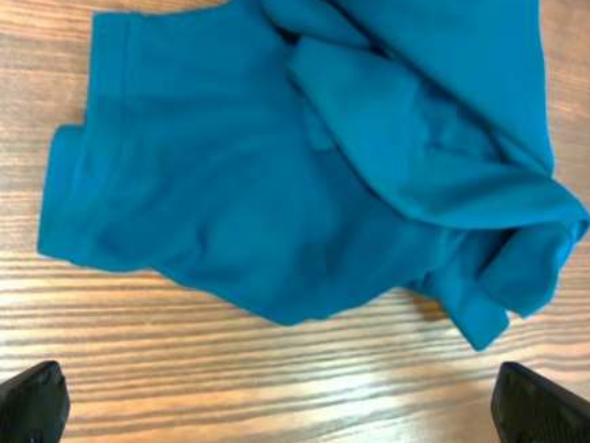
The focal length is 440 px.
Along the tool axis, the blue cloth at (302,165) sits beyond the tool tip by 213 millimetres.
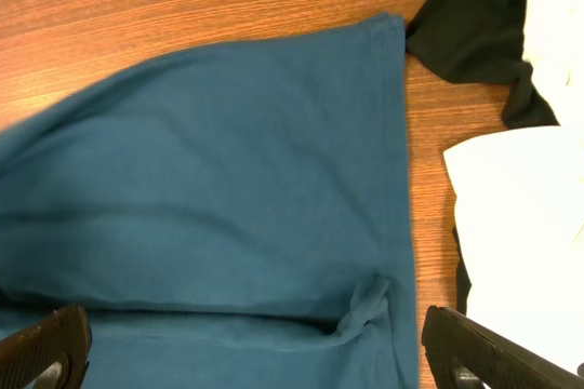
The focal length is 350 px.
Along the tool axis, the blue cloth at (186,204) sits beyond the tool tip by 229 millimetres.
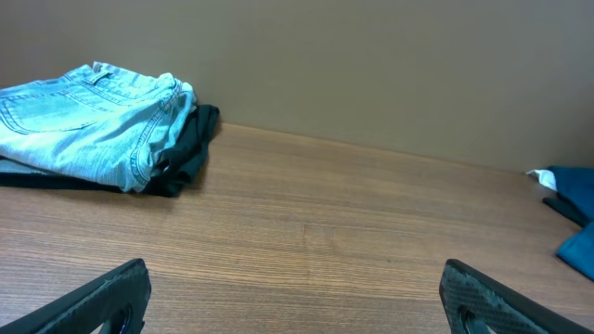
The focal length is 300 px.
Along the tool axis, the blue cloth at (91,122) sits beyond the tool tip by 283 millimetres.
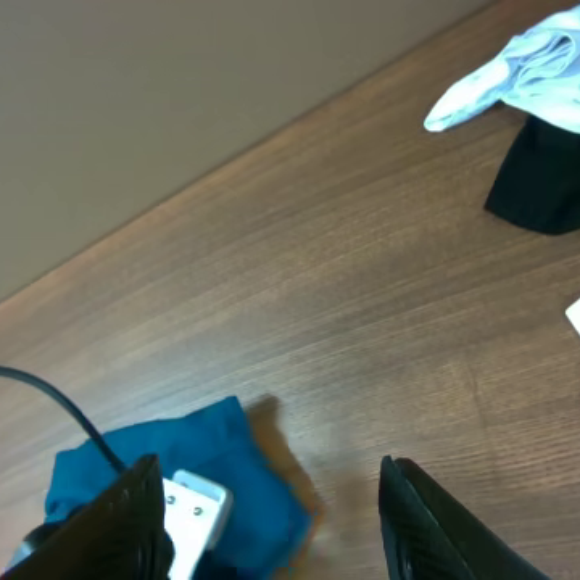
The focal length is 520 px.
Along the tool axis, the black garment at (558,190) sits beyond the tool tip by 292 millimetres.
